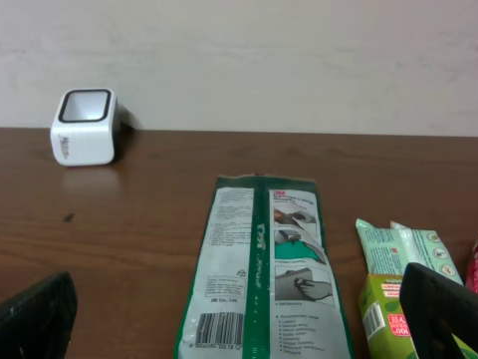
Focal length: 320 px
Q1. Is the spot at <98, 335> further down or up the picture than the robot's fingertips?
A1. Down

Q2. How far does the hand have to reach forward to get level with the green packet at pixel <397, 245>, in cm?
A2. Approx. 19 centimeters

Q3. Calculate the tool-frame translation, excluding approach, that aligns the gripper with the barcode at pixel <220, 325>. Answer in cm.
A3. Left 1 centimeter, down 14 centimeters

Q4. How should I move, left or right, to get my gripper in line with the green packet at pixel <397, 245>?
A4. Right

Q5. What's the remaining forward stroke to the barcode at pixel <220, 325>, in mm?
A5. Approx. 111 millimeters

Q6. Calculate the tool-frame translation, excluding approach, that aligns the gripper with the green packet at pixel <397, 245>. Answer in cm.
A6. Right 16 centimeters, down 12 centimeters

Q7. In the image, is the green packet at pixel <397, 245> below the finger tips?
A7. No

